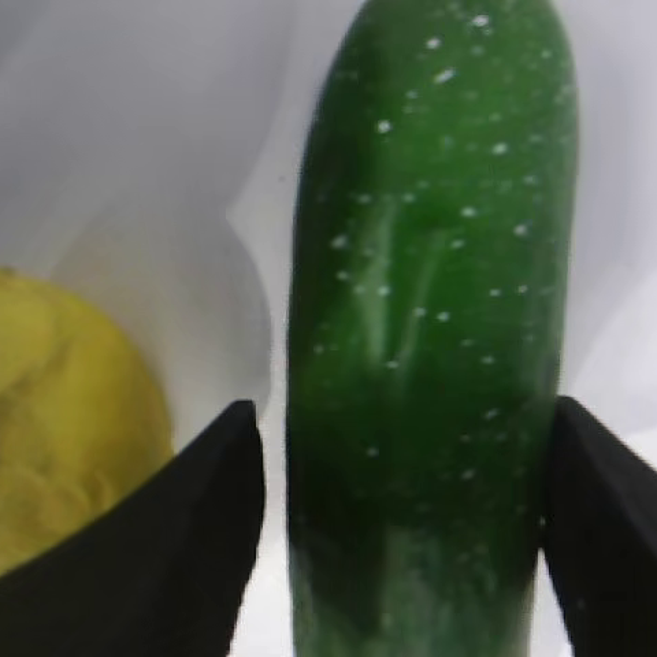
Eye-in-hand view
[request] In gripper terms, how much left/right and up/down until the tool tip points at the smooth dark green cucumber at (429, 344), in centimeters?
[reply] 0.4 centimetres to the right, then 3.0 centimetres up
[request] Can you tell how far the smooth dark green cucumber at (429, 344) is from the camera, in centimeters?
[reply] 9.1 centimetres
